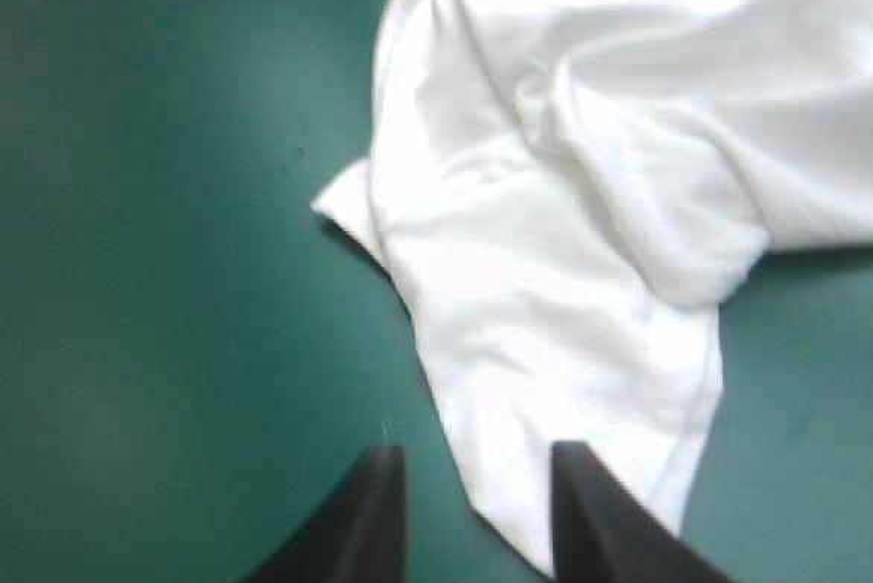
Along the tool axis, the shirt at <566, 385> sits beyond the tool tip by 13.1 cm.
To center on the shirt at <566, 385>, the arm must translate right.
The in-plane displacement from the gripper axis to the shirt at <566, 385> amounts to 3.4 cm to the right and 4.8 cm down.
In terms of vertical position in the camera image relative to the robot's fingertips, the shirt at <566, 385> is further up.
